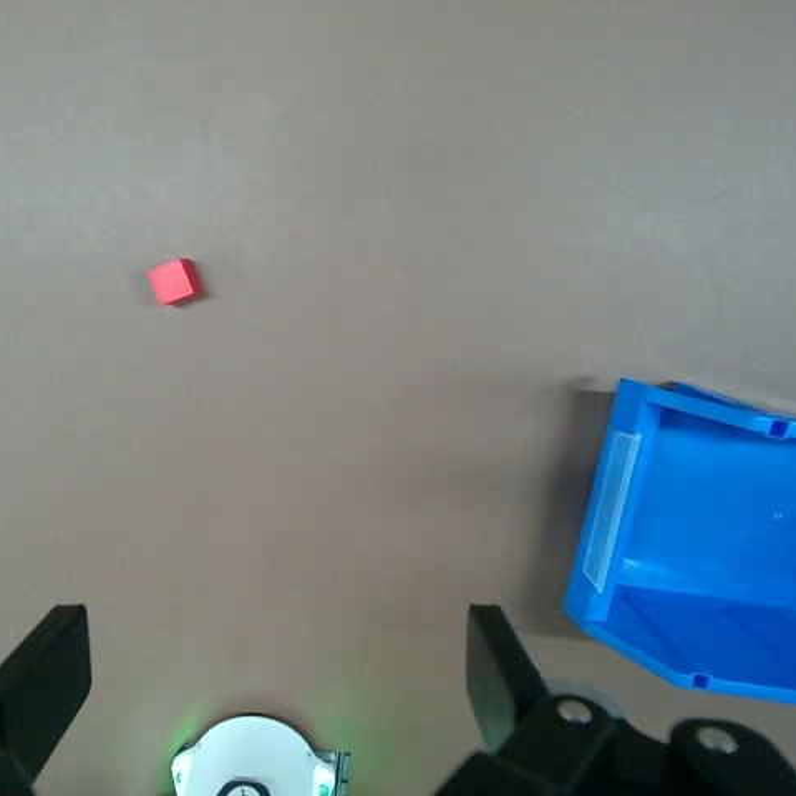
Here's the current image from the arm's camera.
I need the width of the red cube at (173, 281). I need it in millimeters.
45 mm
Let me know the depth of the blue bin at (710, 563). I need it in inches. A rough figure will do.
26 in
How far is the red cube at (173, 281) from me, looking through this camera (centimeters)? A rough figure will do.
60 cm
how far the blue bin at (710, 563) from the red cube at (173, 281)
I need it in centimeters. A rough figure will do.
62 cm
